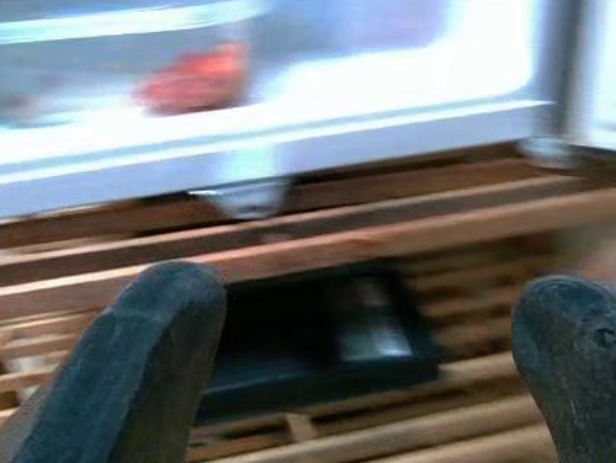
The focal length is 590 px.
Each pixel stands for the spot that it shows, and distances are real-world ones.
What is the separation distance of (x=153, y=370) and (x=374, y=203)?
0.28 meters

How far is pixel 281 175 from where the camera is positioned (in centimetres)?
35.2

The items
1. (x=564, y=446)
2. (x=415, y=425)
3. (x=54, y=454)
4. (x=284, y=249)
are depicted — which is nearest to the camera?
(x=54, y=454)

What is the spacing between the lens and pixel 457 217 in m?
0.32

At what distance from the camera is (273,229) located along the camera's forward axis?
32.1 cm

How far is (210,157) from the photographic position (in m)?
0.34

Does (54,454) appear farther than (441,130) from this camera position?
No

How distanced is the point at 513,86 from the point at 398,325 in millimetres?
204

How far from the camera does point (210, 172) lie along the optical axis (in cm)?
34.1

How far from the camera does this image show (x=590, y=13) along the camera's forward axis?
30.5cm

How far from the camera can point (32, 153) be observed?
33.0 cm

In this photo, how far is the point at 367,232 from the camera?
0.31 m

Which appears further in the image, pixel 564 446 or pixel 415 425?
pixel 415 425

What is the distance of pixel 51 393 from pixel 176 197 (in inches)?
11.35

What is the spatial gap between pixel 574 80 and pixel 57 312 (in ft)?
1.03

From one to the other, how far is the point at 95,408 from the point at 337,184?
0.31 m

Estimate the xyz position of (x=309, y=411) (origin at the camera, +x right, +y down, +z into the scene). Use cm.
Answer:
(0.1, 13.9, 44.8)

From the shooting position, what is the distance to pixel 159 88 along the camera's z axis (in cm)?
38.2

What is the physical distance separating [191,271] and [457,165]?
1.011 feet

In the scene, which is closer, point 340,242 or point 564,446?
point 564,446

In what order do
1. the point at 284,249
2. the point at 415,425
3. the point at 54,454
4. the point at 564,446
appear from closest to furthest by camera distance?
the point at 54,454 < the point at 564,446 < the point at 284,249 < the point at 415,425

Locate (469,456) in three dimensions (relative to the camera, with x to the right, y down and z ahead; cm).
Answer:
(11.8, 16.5, 41.9)

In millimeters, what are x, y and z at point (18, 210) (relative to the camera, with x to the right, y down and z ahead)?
(-164, -12, 335)
